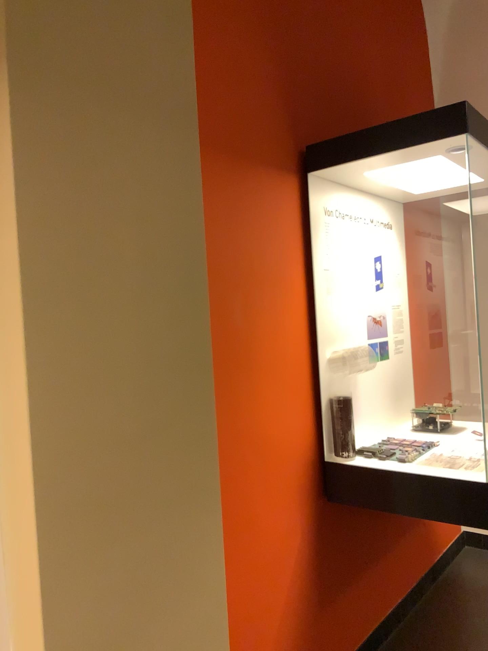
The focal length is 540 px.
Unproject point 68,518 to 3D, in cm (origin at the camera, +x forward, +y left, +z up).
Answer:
(109, 35, -40)

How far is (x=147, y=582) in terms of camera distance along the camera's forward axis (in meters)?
1.24

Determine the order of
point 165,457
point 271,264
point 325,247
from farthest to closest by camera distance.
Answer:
point 325,247, point 271,264, point 165,457

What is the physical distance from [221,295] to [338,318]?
2.22 ft

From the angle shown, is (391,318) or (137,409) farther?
(391,318)

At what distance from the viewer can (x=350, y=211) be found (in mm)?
2328

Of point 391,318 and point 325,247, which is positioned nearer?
point 325,247

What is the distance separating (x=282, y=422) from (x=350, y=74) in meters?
1.60

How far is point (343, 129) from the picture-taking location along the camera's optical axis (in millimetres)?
2375

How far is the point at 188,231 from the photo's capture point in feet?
4.56

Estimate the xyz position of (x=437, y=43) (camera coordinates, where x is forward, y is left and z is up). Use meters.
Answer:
(3.23, -1.15, 1.63)

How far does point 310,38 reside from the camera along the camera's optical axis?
7.11 feet

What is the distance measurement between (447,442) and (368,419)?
1.16 feet

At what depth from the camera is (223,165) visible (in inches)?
67.7

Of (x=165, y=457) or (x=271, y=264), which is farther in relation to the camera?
(x=271, y=264)

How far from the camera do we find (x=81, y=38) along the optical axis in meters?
1.16

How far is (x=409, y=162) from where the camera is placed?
2004 millimetres

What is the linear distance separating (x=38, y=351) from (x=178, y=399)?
40 cm

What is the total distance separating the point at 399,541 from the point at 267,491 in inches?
47.1

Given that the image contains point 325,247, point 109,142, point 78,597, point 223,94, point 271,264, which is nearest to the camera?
point 78,597

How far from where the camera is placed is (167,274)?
4.34 ft

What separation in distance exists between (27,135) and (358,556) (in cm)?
203

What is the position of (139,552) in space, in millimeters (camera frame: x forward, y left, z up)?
(1225, 232, -525)
